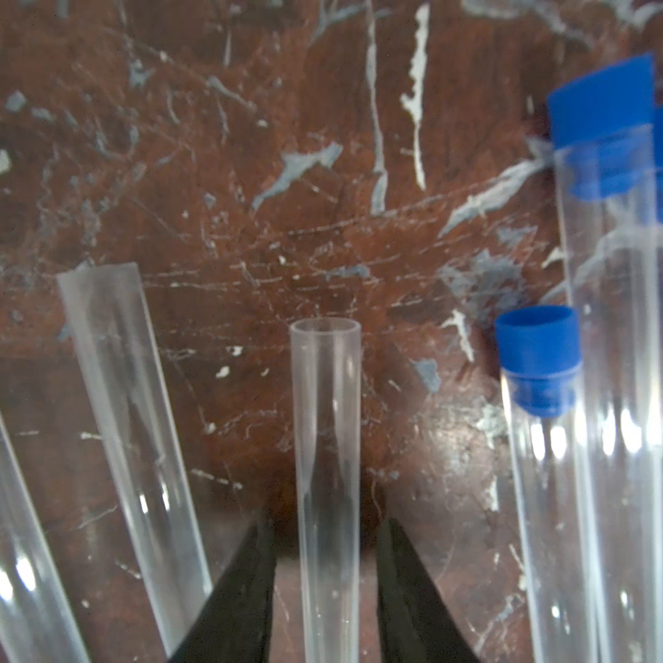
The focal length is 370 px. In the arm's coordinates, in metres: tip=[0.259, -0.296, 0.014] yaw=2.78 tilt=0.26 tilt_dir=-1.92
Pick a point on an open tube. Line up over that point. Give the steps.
Open tube: at (326, 431)
Spot straight below the gripper: (324, 531)
Gap right in the picture ≈ 0.001 m
Gap up in the picture ≈ 0.027 m
Picture right, in the arm's axes = (cos(yaw), sin(yaw)) = (cos(2.78), sin(2.78)) = (-0.935, 0.354)
Picture up, in the arm's axes = (-sin(yaw), cos(yaw)) = (-0.354, -0.935)
Move = gap right × picture right + gap up × picture up = 0.001 × (-0.935, 0.354) + 0.027 × (-0.354, -0.935) = (-0.010, -0.025) m
Goal = tip + move = (0.259, -0.296) + (-0.010, -0.025) = (0.249, -0.321) m
Length of the move = √((-0.010)² + (-0.025)²) = 0.027 m
Lined up already (within 0.02 m)? 0.027 ≥ 0.02, so no
